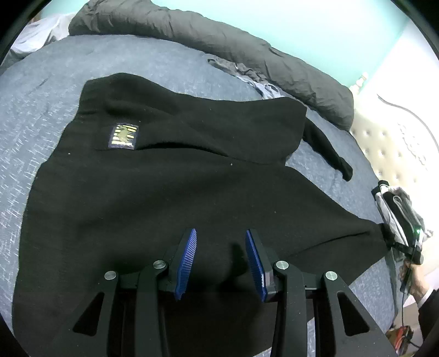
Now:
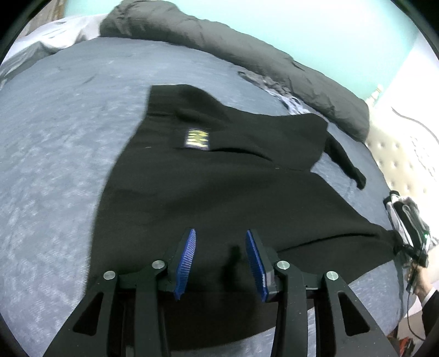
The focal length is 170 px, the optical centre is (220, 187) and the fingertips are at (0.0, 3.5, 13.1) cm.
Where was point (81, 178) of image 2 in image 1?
[12, 196]
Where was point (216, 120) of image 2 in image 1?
[153, 110]
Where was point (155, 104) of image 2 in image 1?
[86, 101]
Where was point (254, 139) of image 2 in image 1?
[205, 129]
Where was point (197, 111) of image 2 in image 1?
[130, 102]
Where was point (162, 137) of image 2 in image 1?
[84, 139]
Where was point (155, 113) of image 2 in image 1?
[85, 111]
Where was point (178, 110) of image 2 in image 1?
[107, 103]
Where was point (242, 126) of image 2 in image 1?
[193, 114]
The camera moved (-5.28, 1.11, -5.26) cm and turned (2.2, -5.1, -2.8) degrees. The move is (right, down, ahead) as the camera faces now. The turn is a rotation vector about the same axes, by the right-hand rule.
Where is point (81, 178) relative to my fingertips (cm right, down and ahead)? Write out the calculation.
Match in image 1: (12, 196)
Lens distortion: too large to triangulate
Depth by eye ~ 13.7 cm
Right of the camera ~ -15.0 cm
Down from the camera ~ -1.0 cm
From the fingertips = (right, down, depth) - fingertips = (-15.0, -1.0, 13.7) - (0.0, 3.5, 13.1) = (-15.0, -4.5, 0.6) cm
Would the fingertips close on that exact spot? no
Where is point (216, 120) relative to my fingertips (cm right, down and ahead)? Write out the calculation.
Match in image 1: (153, 110)
Lens distortion: too large to triangulate
Depth by eye ~ 23.4 cm
Right of the camera ~ -0.5 cm
Down from the camera ~ -9.8 cm
From the fingertips = (right, down, depth) - fingertips = (-0.5, -9.8, 23.4) - (0.0, 3.5, 13.1) = (-0.5, -13.3, 10.3) cm
Would the fingertips close on that exact spot? no
